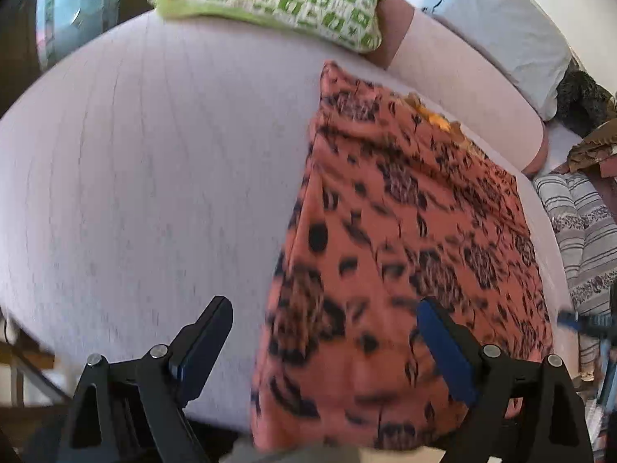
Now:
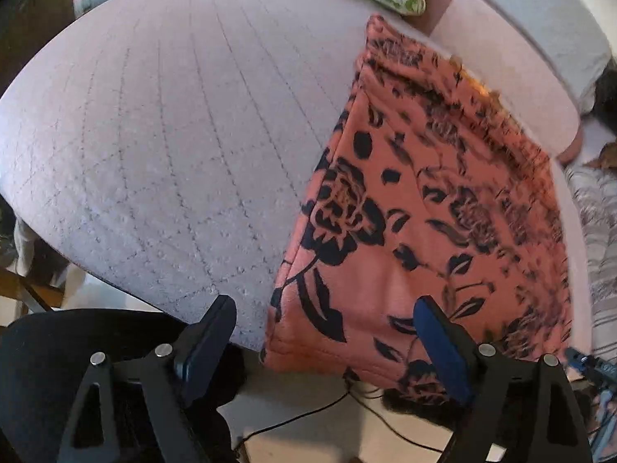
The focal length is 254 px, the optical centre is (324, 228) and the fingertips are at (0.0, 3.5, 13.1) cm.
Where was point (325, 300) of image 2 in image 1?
[296, 394]
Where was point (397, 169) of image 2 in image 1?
[354, 254]
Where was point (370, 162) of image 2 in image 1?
[326, 255]
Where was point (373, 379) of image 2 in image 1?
[350, 442]
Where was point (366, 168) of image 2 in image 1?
[323, 264]
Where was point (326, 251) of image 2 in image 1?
[291, 356]
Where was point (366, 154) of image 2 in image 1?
[322, 248]
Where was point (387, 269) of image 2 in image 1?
[350, 358]
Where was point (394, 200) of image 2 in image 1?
[352, 289]
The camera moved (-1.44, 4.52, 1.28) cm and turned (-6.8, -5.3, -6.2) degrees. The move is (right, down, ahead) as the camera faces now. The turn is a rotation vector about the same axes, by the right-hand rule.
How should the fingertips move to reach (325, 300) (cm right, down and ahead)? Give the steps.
Same point in image 1: (296, 394)
Lens distortion: too large to triangulate
Depth by eye ~ 12.8 cm
Right of the camera = (x - centre x) * depth / focal length = (325 - 324) * 12.8 / 254 = 0.1 cm
Down from the camera = (y - centre y) * depth / focal length = (300 - 228) * 12.8 / 254 = 3.6 cm
From the fingertips = (right, down, depth) - fingertips = (0.1, 3.6, 12.8) - (0.0, 3.5, 13.1) = (0.1, 0.1, -0.3) cm
Would closing now pinch that exact spot? yes
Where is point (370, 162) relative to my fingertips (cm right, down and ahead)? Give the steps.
Same point in image 1: (326, 255)
Lens distortion: small
Without the rotation = (326, 255) rotated by (6.8, 5.3, 6.2) degrees = (348, 226)
Shift in y = 226 - 162 = 64 px
Pixels from centre = 226 - 228 = -2 px
Depth = (focal length * move down - pixels from centre * move ahead) / shift = (254 * 4.52 - (-2) * 1.28) / 64 = (1148.08 - (-2.56)) / 64 = 1150.64 / 64 = 18.0 cm
Right of the camera ~ 3.4 cm
Down from the camera ~ -4.9 cm
From the fingertips = (right, down, depth) - fingertips = (3.4, -4.9, 18.0) - (0.0, 3.5, 13.1) = (3.4, -8.4, 4.9) cm
Would closing now pinch that exact spot? no
